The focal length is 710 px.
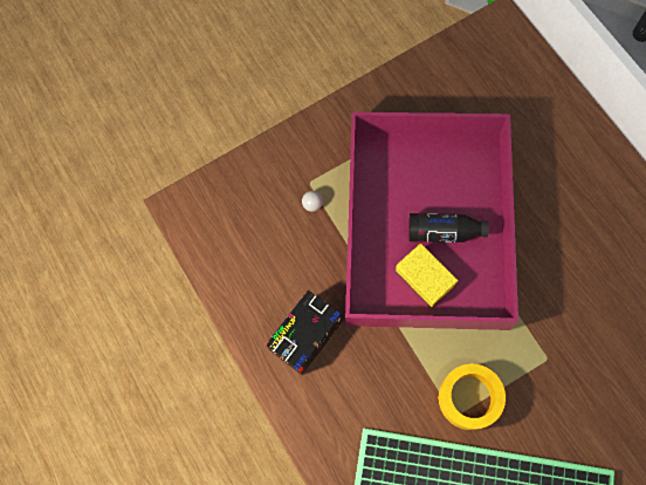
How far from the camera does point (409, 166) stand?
1404 mm

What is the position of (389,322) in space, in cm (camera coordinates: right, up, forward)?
(11.9, -14.4, 127.4)

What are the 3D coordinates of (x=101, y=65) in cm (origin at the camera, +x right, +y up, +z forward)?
(-75.0, 59.9, 243.3)

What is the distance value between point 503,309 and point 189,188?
2.139 ft

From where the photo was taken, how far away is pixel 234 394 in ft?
6.791

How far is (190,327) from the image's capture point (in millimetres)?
2138

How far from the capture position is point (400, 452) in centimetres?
122.7

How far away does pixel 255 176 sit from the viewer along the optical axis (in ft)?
4.657

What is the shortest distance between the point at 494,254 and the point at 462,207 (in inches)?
4.31

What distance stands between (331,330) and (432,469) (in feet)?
0.965

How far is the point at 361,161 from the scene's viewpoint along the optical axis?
141.4 cm

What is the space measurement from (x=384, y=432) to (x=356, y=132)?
0.586m

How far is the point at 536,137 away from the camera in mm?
1412

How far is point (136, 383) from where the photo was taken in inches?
82.48

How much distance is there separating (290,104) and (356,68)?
9.93 inches

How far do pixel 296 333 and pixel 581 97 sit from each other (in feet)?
2.450

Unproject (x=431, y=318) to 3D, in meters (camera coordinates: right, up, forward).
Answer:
(0.189, -0.132, 1.237)

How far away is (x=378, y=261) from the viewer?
134.8cm
